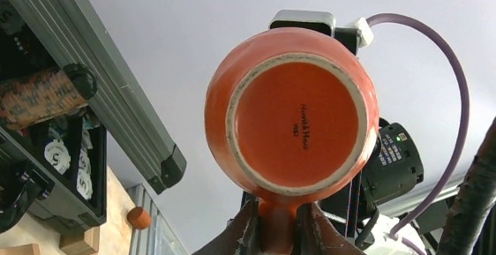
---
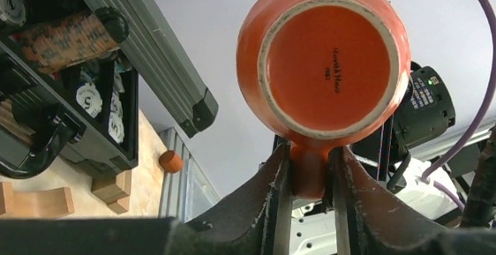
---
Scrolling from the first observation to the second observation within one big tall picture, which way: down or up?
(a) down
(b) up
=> a
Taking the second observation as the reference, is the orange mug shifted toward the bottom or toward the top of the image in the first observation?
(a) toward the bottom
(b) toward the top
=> a
